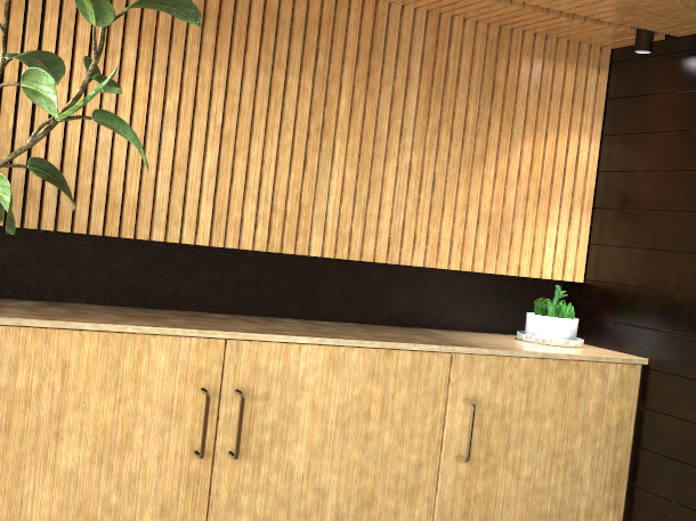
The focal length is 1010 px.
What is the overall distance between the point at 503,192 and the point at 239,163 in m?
1.64

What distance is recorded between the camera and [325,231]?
5.52m

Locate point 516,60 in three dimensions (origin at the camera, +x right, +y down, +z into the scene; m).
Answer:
(0.97, -1.16, 5.94)

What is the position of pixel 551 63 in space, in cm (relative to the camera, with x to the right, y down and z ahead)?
(120, -116, 605)

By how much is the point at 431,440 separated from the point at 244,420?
1026 millimetres

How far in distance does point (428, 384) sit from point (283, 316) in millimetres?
969

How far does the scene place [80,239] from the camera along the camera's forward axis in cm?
513

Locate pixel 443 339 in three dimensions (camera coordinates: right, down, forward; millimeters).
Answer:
(512, 425, 5503)

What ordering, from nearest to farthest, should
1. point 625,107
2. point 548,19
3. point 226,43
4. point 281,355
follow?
point 281,355
point 226,43
point 548,19
point 625,107

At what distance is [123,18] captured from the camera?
4.95 meters

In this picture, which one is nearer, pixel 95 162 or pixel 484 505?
pixel 95 162

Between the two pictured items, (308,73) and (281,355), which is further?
(308,73)

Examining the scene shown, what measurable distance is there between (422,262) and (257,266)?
3.11 ft

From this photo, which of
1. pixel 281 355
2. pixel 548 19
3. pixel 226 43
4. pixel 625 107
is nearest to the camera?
pixel 281 355

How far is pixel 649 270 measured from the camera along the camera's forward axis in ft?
18.9

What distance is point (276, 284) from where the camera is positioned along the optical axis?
562 cm

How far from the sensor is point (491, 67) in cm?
588

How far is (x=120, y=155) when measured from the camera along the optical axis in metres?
4.99

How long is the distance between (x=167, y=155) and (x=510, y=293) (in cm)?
237

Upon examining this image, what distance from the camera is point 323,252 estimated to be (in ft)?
18.1

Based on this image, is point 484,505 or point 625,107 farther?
point 625,107

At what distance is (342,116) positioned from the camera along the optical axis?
216 inches

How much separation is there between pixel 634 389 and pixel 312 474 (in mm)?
1966
